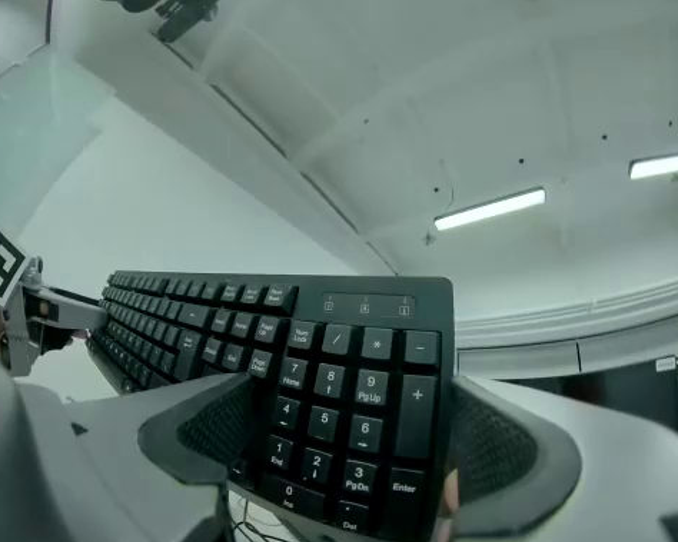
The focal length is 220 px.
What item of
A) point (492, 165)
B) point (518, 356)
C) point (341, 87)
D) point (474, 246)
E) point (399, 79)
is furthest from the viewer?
point (474, 246)

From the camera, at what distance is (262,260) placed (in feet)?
6.058

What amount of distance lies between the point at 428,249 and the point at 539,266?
5.738 feet

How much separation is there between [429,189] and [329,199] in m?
1.364

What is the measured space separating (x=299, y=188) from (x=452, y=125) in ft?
6.253

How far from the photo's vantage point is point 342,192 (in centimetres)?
296.4

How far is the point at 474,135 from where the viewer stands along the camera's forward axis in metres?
1.811

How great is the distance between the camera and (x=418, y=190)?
2622 mm

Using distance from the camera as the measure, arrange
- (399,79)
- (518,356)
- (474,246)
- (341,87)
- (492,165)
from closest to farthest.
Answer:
(399,79) < (341,87) < (492,165) < (518,356) < (474,246)

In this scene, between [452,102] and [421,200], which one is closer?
[452,102]

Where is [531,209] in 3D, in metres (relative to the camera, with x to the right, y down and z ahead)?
(2.526, -0.817, 2.196)

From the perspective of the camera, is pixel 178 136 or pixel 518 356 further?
pixel 518 356

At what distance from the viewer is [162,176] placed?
128.7 cm

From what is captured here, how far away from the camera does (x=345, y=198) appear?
3.046m

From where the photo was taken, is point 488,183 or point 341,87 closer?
point 341,87

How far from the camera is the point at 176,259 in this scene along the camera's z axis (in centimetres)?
130.9

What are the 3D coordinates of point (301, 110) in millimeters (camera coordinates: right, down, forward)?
(-435, -1785, 2071)

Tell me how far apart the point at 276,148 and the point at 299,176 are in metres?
0.460

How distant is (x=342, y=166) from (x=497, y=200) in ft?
6.040

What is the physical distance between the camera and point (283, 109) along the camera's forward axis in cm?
208.5

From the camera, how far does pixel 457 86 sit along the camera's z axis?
1.474 metres

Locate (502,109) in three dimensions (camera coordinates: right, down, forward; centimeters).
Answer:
(158.1, -158.7, 148.1)

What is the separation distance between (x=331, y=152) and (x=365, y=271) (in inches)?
71.54
